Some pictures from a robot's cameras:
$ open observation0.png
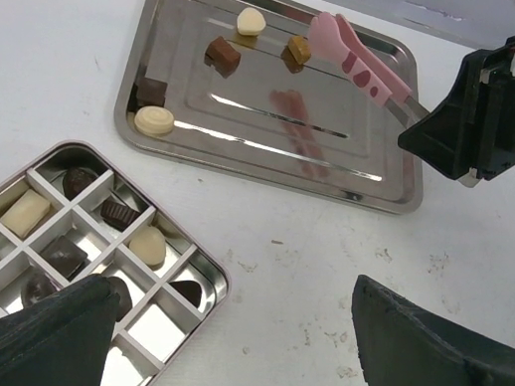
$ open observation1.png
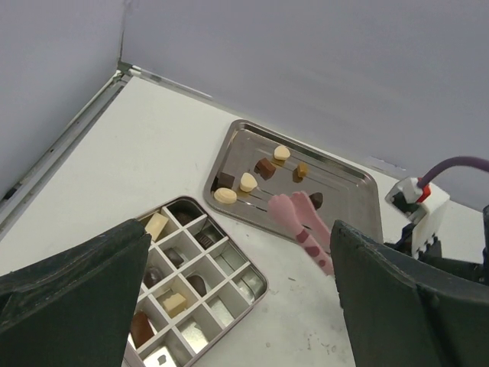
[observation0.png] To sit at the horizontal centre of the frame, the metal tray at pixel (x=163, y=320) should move right.
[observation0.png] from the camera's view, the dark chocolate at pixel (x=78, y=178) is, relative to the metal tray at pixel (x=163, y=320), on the left.
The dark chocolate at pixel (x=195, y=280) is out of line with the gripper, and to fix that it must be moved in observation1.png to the right.
